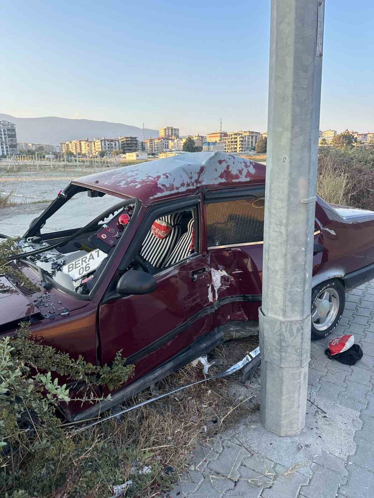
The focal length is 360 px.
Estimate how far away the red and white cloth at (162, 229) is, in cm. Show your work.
Opposite edges: (152, 224), (169, 234)
Actual size ≈ 20.0 cm
Size in pixels = √((169 - 152)² + (234 - 224)²) = 20 px
Depth = focal length · actual size / size in pixels = 360 · 20.0 / 20 = 360.0 cm
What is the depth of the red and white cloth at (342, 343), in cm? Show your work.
Opposite edges: (327, 349), (354, 338)
Actual size ≈ 29.4 cm
Size in pixels = √((354 - 327)² + (349 - 338)²) = 29 px
Depth = focal length · actual size / size in pixels = 360 · 29.4 / 29 = 365.0 cm
